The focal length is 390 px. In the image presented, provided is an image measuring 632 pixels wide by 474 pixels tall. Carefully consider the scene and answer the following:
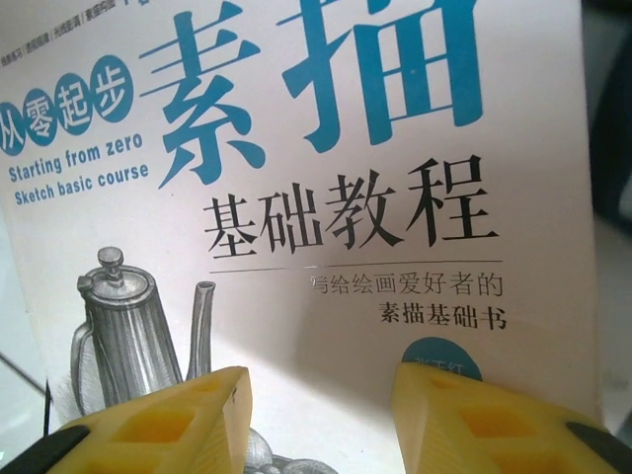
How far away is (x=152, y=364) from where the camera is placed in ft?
0.420

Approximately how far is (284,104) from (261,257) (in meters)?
0.037

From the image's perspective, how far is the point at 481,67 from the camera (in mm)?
68

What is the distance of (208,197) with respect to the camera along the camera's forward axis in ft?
0.338

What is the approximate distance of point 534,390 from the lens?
0.250ft

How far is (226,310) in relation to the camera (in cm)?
10.8

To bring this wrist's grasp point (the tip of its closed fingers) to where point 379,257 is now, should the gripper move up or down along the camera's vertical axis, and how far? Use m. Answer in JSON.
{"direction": "up", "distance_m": 0.031}

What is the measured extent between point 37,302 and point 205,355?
0.284 feet

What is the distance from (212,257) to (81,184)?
5.7cm

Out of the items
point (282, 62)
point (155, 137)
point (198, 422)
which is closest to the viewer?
point (198, 422)

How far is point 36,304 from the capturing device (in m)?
0.153

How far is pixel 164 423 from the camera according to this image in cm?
7.1

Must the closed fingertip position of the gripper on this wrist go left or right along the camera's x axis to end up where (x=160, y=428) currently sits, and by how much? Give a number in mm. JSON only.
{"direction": "left", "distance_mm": 31}

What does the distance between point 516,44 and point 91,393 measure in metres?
0.169

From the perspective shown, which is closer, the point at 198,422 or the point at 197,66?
the point at 198,422

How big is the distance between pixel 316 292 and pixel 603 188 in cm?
6.4

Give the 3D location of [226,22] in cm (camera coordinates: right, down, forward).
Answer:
(-2.1, -5.1, 9.1)

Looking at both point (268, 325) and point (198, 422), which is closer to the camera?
point (198, 422)

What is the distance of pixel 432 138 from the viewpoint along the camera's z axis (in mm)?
74

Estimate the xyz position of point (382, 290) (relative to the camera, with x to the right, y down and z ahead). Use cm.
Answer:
(1.5, 1.1, 8.5)

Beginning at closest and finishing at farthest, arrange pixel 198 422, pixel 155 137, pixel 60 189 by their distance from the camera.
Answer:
pixel 198 422 < pixel 155 137 < pixel 60 189

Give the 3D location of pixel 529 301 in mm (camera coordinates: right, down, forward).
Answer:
(40, 11, 73)

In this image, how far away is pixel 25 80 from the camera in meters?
0.129

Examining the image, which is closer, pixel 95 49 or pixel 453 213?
pixel 453 213

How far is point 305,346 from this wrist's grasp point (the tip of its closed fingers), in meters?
0.011

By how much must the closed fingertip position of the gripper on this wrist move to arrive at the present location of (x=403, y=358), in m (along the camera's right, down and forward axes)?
(0.018, -0.008, -0.005)
